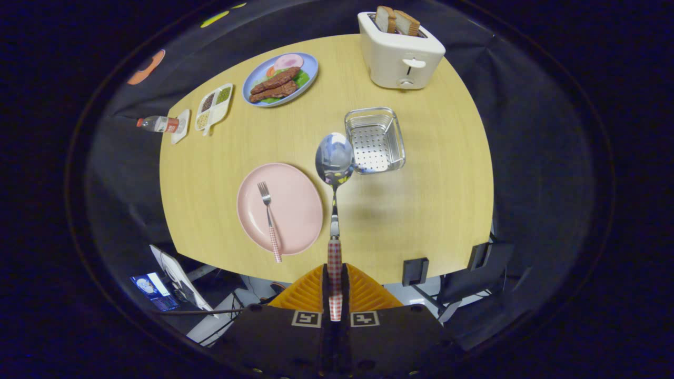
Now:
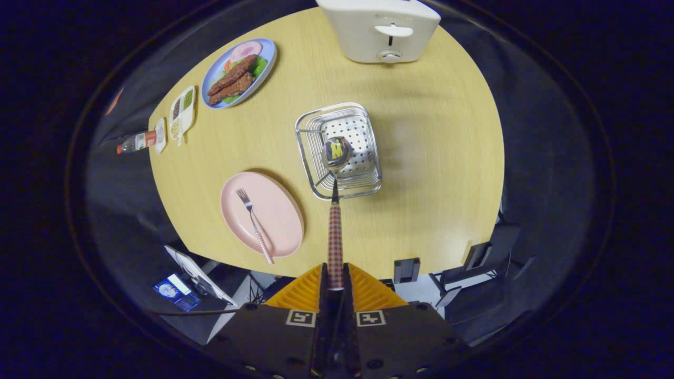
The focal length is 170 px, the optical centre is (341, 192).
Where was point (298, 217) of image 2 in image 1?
[319, 211]
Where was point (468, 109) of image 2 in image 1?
[461, 127]
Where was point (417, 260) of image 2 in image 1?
[425, 259]
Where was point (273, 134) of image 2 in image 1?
[306, 136]
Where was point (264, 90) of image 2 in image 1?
[302, 99]
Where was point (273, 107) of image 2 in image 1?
[309, 114]
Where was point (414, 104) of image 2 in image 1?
[421, 122]
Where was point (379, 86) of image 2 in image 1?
[396, 107]
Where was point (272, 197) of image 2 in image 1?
[295, 190]
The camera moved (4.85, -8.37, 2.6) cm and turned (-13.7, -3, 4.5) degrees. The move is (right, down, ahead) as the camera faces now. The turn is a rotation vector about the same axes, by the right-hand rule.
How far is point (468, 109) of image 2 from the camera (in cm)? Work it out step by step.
Same point in image 1: (461, 127)
Lens distortion: too large to triangulate
Depth ≈ 18.2 cm
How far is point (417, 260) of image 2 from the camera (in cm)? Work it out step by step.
Same point in image 1: (425, 259)
Lens distortion: too large to triangulate
Depth ≈ 29.4 cm
